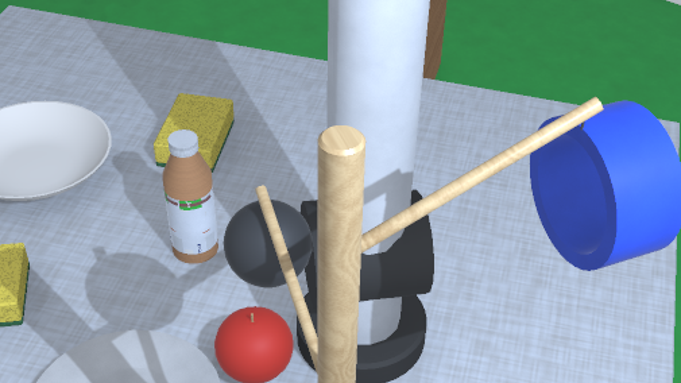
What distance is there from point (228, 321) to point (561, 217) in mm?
434

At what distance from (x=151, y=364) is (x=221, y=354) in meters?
0.088

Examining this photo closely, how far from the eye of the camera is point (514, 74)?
2.665 metres

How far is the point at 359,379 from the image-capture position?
3.237ft

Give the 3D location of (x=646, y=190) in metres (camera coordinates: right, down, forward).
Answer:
(0.176, -0.001, 0.565)

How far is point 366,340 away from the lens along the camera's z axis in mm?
991

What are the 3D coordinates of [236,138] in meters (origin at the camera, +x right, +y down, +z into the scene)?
(-0.133, -0.068, 1.297)

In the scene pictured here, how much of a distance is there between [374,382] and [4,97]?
26.51 inches

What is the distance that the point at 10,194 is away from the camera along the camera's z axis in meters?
1.196

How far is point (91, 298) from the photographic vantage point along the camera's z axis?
3.556 ft

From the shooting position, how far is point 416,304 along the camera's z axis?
3.401ft

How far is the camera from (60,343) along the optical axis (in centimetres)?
103.7

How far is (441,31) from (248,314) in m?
1.728

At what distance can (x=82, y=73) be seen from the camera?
1.398m

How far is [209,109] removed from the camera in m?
1.283

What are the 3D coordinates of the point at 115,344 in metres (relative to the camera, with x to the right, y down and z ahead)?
(-0.227, 0.155, 1.019)
